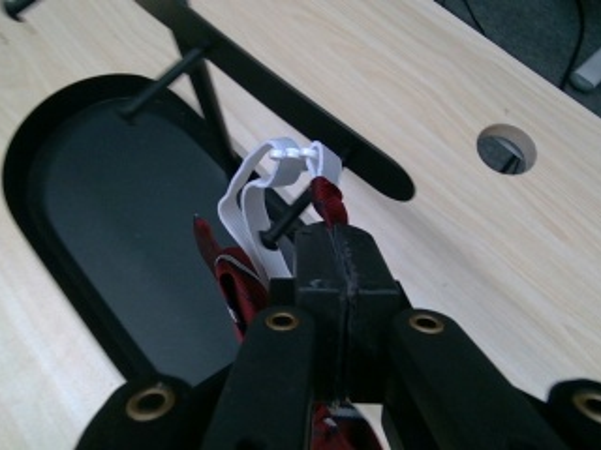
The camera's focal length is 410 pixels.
- closer: the spot at (410, 60) or the spot at (538, 381): spot at (538, 381)
- depth reading for the spot at (70, 405) (centimeters): 27
- camera-to-spot at (94, 239) distance (centimeters): 31
- camera-to-spot at (106, 173) distance (centimeters): 33
- camera range to the spot at (124, 345) (centimeters): 28
- the spot at (123, 225) camera range (centimeters): 31
